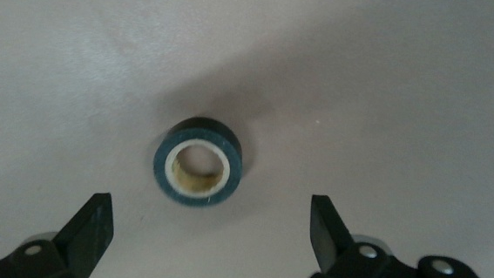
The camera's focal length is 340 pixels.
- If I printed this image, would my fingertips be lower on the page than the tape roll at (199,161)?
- Yes.
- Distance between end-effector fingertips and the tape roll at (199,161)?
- Roughly 2 inches.
